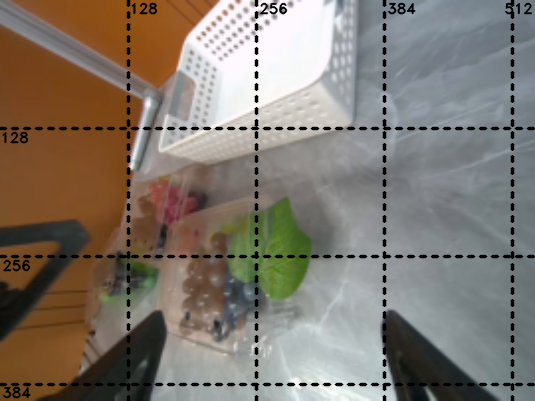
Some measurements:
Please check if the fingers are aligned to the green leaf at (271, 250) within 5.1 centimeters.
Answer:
yep
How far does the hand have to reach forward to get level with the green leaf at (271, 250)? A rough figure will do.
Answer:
9 centimeters
